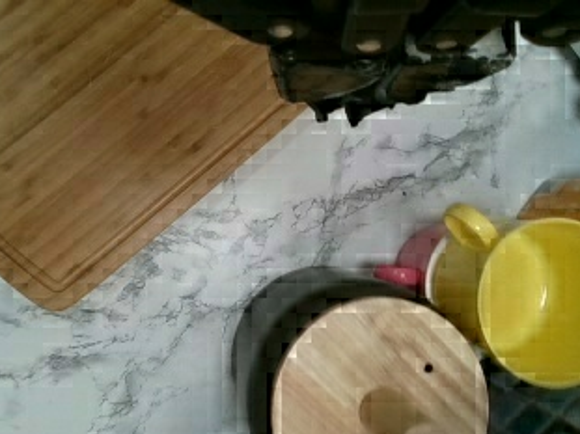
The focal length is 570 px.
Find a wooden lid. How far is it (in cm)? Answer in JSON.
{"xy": [381, 379], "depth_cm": 36.0}
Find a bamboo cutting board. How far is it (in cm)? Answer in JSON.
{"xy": [62, 114], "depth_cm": 48.8}
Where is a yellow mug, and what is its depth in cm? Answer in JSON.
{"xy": [526, 278], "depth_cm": 43.9}
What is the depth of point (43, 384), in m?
0.494
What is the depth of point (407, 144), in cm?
53.4
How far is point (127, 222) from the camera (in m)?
0.495
